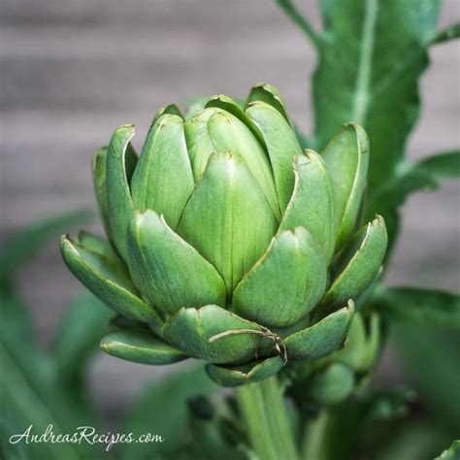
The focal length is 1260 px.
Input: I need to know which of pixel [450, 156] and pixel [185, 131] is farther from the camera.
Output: pixel [450, 156]
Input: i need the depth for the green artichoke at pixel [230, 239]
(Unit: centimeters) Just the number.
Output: 38.4
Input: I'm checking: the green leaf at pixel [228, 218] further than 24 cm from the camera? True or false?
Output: True
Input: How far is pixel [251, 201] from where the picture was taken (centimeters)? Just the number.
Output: 38.2
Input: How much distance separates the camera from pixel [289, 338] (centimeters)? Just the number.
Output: 38.7
